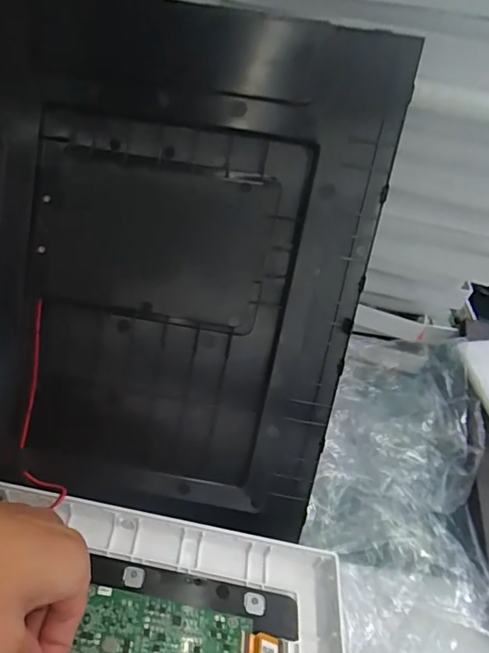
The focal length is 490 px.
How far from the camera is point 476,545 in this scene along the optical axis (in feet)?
1.07

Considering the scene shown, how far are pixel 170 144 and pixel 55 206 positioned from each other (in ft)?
0.24

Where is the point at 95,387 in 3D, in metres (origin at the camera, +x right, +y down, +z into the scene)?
(-0.093, 0.039, 0.292)

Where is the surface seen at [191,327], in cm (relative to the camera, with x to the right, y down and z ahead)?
(-3.3, 0.2, 28.8)

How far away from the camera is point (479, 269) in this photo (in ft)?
1.19

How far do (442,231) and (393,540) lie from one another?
19.8 centimetres

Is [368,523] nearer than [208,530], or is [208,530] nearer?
[208,530]

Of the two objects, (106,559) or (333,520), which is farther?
(333,520)

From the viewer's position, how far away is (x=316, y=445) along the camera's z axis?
30.6cm

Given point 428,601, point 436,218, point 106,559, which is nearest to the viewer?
point 106,559

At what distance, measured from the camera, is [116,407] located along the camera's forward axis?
29.5cm

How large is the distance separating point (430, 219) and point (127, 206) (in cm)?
19.2

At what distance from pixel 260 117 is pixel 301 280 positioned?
8.9 centimetres

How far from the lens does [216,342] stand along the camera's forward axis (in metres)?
0.29

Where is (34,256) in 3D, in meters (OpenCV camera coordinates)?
(-0.121, -0.040, 0.269)

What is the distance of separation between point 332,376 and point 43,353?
0.17m

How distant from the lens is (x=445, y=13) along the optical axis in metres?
0.27

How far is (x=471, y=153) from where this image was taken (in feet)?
1.01

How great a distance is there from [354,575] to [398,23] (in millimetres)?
305

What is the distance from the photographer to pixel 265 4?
10.66 inches

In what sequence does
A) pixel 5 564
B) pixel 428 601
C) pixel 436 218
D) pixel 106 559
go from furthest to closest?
pixel 436 218 → pixel 428 601 → pixel 106 559 → pixel 5 564

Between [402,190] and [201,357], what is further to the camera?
[402,190]

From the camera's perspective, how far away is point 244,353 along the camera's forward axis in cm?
29.2
